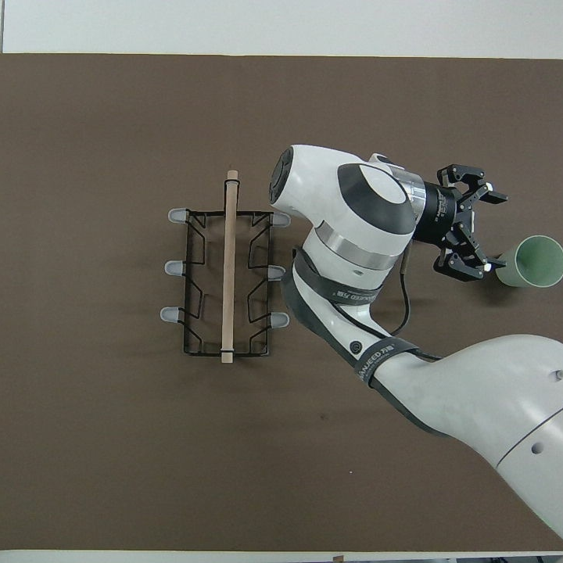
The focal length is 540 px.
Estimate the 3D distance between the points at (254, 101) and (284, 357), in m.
0.425
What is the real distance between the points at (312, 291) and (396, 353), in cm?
10.7
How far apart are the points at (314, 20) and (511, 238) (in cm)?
48.8
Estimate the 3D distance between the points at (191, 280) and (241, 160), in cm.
21.5
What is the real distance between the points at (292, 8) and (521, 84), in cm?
40.2
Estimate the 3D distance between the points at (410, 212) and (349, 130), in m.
0.393
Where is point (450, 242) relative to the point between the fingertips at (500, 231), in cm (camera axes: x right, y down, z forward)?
-8.8, 1.9, -4.9
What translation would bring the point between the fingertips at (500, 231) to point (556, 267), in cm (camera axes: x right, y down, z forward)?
11.7, 4.6, 6.5
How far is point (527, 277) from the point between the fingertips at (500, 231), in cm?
14.6
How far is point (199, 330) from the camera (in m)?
0.847
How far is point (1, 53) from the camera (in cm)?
90.1
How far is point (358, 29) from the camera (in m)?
0.912
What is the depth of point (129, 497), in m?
0.817
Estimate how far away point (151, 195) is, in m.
0.878
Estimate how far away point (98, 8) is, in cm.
91.5
